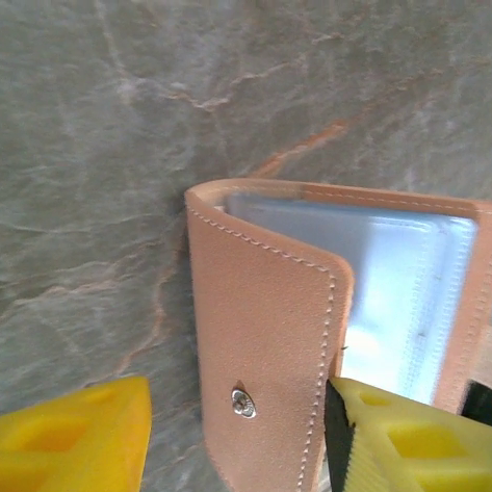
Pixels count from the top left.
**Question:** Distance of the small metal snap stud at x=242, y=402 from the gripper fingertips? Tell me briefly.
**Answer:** Straight-line range from the fingertips to the small metal snap stud at x=242, y=402: 2.6 cm.

